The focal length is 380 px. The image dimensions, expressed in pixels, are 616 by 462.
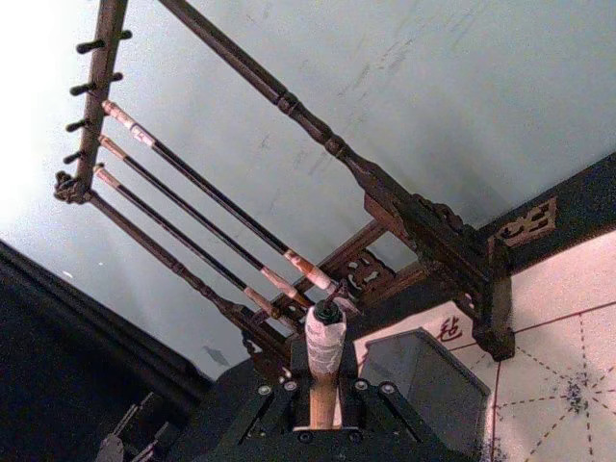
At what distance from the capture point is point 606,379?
0.174m

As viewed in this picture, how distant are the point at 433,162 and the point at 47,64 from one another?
1.610ft

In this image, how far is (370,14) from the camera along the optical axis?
0.291 meters

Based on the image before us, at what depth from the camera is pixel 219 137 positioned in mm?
436

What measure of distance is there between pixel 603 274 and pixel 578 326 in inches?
1.37

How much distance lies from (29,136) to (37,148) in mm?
23

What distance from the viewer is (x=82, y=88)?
0.944 feet

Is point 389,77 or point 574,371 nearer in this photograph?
point 574,371

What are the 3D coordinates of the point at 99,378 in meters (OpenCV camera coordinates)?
(-0.502, 0.360, 0.916)

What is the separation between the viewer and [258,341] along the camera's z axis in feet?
1.384

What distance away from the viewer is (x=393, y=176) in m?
0.376

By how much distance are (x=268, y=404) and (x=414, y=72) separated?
0.277 m

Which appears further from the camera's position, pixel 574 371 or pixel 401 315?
pixel 401 315

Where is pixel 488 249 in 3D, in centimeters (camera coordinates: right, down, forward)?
(13.8, 1.4, 28.5)

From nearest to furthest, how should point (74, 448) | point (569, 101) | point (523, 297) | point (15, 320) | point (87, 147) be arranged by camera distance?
point (523, 297) → point (569, 101) → point (87, 147) → point (74, 448) → point (15, 320)

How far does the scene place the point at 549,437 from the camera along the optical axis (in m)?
0.179

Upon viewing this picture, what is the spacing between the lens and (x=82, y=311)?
0.951 metres

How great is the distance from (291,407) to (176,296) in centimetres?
69.2

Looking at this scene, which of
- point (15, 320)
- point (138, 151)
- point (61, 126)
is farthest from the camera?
point (15, 320)

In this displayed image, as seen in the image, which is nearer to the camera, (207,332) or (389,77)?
(389,77)

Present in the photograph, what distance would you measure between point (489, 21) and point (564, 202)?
0.144 meters

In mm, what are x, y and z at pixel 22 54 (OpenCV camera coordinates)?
(-365, -228, 485)

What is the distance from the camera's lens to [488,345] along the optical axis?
9.11 inches
